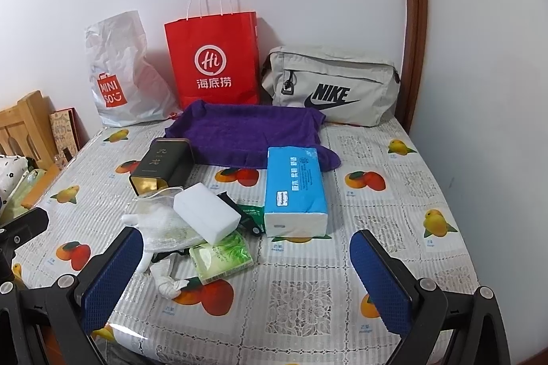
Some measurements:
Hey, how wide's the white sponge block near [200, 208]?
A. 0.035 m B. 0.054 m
B
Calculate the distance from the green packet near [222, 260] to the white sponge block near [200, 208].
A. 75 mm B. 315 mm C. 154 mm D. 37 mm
A
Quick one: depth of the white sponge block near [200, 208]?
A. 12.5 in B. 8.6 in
A
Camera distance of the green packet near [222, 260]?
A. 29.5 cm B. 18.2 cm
A
